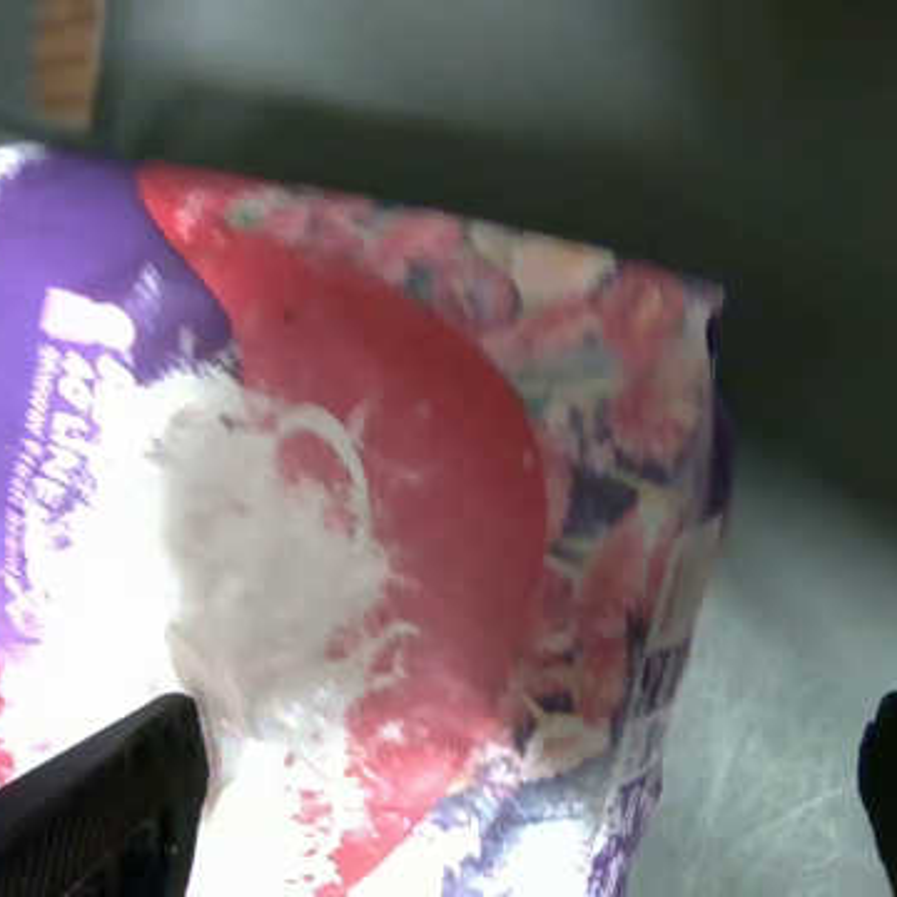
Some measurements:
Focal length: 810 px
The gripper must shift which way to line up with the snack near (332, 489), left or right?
left
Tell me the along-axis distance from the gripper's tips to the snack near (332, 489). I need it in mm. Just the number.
21
